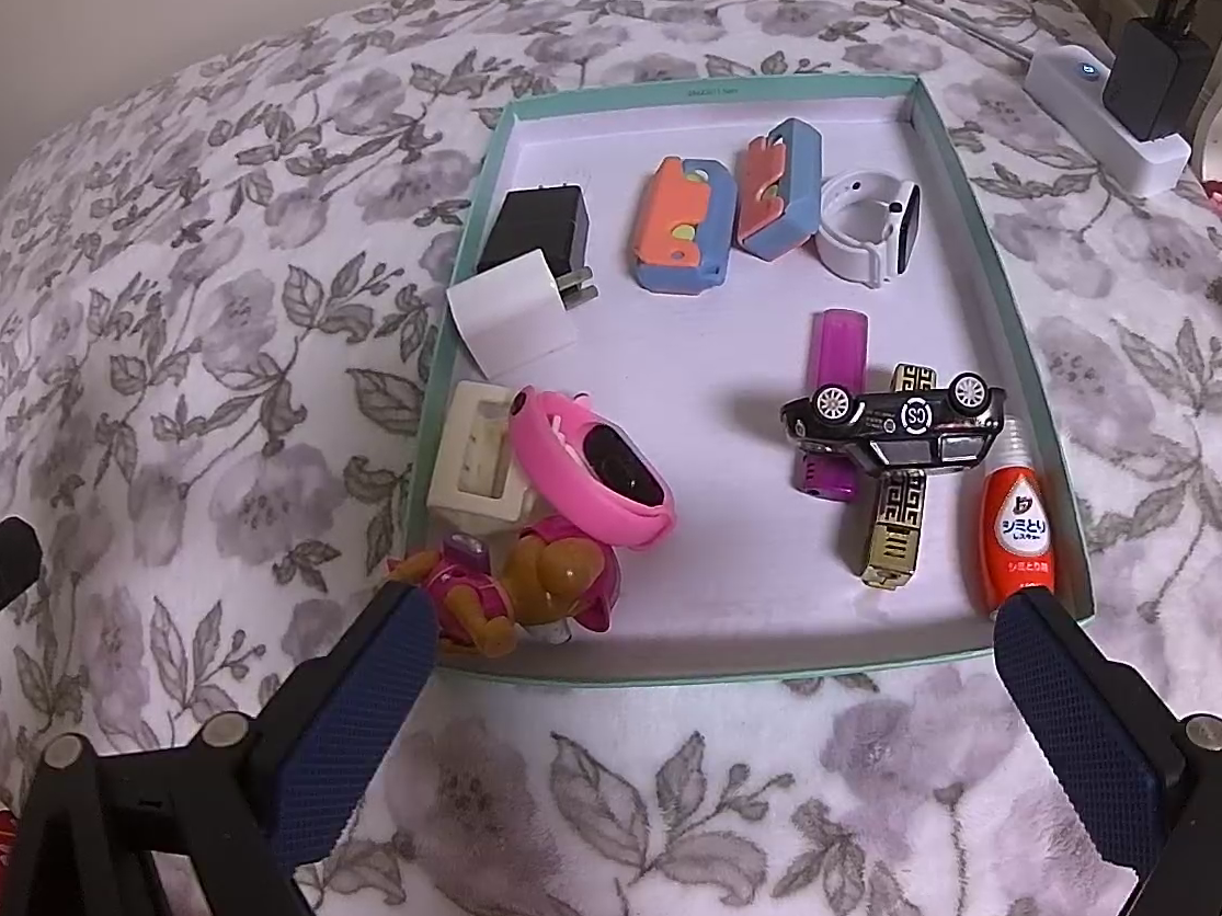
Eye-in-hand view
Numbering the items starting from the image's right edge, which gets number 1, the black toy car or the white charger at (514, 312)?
the black toy car
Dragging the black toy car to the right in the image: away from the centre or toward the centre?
away from the centre
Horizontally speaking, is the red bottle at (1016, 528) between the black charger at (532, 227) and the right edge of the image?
yes
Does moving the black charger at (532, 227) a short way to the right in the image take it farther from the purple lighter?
no
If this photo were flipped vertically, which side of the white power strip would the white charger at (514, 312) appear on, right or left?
left
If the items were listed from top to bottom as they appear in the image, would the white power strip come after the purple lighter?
no
